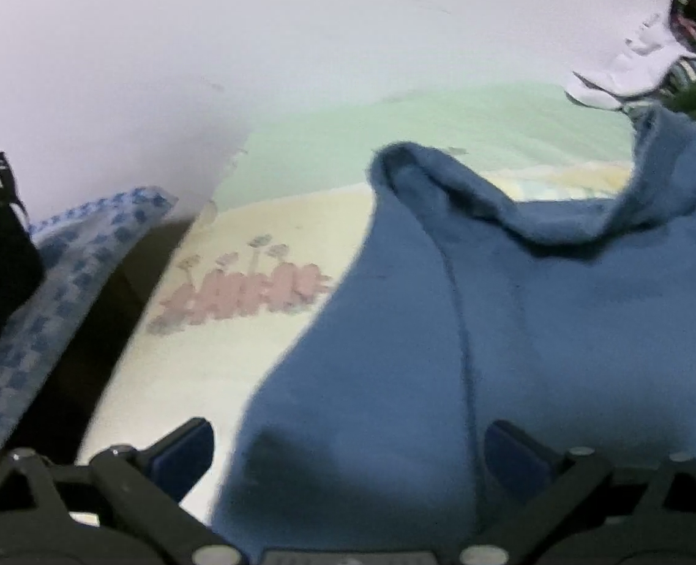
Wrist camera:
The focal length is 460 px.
**Question:** Please tell me the depth of the surface at (504, 1) as seen from the camera. Answer in a sentence.
**Answer:** From where the picture was taken, the surface at (504, 1) is about 463mm away.

**Question:** The surface at (390, 90) is it farther from camera than the surface at (489, 333)? True or false?
**Answer:** true

**Question:** From the camera, how far is the surface at (448, 442)? Answer in a sentence.
**Answer:** The surface at (448, 442) sits 170mm from the camera.

**Question:** The surface at (504, 1) and the surface at (390, 90): distance? Answer in a sentence.
**Answer:** The surface at (504, 1) and the surface at (390, 90) are 192mm apart.

**Question:** For the surface at (213, 353) and the surface at (414, 77), whose distance to the camera is larger? Answer in a sentence.
**Answer:** Between the surface at (213, 353) and the surface at (414, 77), the object deeper in the scene is the surface at (414, 77).

**Question:** Between the surface at (213, 353) and the surface at (489, 333), how far is it? Answer in a sentence.
**Answer:** The direct distance between the surface at (489, 333) and the surface at (213, 353) works out to 159mm.

**Question:** Determine the distance from the surface at (414, 77) to the surface at (415, 287). Answer in a sentence.
**Answer:** The surface at (415, 287) lies at a distance from the surface at (414, 77) of about 403mm.

**Question:** What's the depth of the surface at (415, 287) in this frame? Answer in a sentence.
**Answer:** The distance from the camera to the surface at (415, 287) is 241mm.

